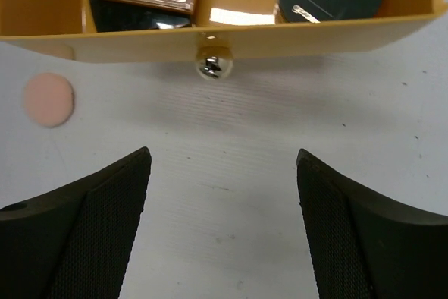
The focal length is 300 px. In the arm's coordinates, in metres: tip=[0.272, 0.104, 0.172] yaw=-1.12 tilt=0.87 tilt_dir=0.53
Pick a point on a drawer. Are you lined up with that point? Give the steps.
Drawer: at (42, 14)
Going straight down, the gripper lands at: (245, 133)
Gap right in the image: about -0.115 m
Gap up in the image: about 0.080 m
Image right, in the arm's axes = (cos(yaw), sin(yaw)) = (cos(-1.12), sin(-1.12)) = (0.436, -0.900)
Image up, in the arm's axes = (-sin(yaw), cos(yaw)) = (0.900, 0.436)
Move = gap right * image right + gap up * image up = -0.115 * (0.436, -0.900) + 0.080 * (0.900, 0.436) = (0.022, 0.138) m
Target = tip + move = (0.272, 0.104) + (0.022, 0.138) = (0.294, 0.242) m
Length of the move = sqrt(0.022^2 + 0.138^2) = 0.140 m
Lined up (within 0.02 m)? 0.140 >= 0.02, so no
